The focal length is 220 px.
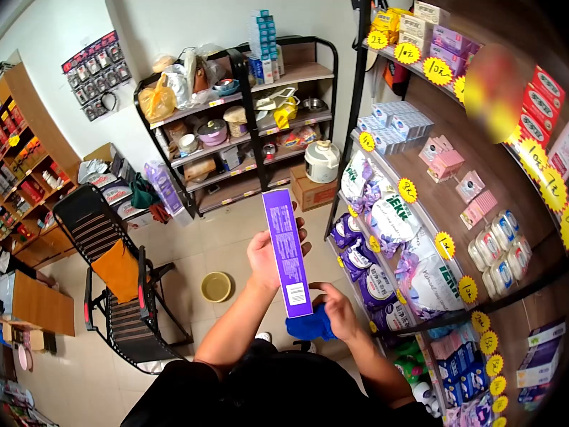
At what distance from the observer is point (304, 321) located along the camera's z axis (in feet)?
1.215

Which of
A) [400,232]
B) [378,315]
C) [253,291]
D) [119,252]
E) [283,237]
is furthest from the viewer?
[378,315]

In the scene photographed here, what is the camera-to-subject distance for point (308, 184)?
181.7cm

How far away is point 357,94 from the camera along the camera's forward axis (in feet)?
2.458

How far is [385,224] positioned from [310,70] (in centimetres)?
126.8

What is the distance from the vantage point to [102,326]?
99.6 cm

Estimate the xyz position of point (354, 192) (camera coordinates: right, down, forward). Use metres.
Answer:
(0.354, -0.104, 1.062)

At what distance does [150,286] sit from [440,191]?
162.6cm

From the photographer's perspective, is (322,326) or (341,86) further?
(341,86)

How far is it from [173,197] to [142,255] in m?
0.621

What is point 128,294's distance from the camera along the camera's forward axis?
3.679 feet

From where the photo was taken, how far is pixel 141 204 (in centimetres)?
152.3

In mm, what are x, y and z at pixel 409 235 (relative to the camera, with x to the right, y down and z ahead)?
(556, 99, 853)

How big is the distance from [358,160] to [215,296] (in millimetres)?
1353

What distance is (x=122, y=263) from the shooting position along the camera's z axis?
3.547 feet

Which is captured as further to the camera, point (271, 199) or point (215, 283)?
point (215, 283)

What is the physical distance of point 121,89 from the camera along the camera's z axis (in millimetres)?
973

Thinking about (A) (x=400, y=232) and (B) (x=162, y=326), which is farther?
(B) (x=162, y=326)

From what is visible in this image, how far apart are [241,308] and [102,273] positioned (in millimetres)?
1371

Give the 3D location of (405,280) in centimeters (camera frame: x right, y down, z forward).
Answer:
(55.1, 30.1, 83.9)

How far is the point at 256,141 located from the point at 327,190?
712mm

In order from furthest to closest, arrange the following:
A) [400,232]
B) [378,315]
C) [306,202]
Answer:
1. [306,202]
2. [378,315]
3. [400,232]

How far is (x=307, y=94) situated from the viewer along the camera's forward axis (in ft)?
5.326
